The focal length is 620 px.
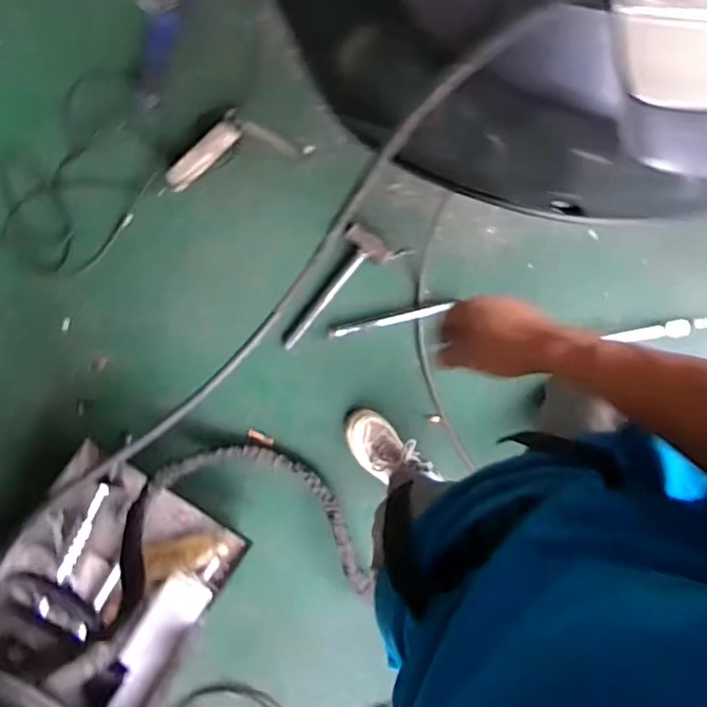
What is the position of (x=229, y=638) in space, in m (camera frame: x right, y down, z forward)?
(-0.285, 0.654, 1.426)

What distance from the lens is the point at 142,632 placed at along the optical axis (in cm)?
126.3

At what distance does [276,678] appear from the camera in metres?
1.451

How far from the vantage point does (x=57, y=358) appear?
145.8cm

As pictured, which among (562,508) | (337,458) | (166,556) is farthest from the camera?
(337,458)

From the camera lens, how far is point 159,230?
1.416 metres

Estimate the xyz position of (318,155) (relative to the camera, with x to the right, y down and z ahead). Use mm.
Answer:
(-79, -441, 1382)

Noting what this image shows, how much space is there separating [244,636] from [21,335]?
2.842ft

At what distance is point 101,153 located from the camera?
1.393 meters

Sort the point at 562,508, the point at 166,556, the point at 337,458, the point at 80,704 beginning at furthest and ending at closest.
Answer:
1. the point at 337,458
2. the point at 166,556
3. the point at 80,704
4. the point at 562,508

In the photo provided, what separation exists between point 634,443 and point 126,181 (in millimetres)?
1273

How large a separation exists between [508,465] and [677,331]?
3.461 ft

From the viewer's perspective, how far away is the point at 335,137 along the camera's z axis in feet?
4.496

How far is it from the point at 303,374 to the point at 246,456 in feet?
0.734

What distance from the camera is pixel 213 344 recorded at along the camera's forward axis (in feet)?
4.656

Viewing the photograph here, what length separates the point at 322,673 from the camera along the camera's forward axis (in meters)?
1.470

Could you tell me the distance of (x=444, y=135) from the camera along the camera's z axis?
1.156 meters

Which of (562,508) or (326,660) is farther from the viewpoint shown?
(326,660)

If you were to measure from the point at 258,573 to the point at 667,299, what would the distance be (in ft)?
3.776

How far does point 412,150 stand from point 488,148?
174 mm

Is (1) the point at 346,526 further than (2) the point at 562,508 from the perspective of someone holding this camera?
Yes

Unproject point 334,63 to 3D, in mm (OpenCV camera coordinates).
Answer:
(-30, -452, 968)
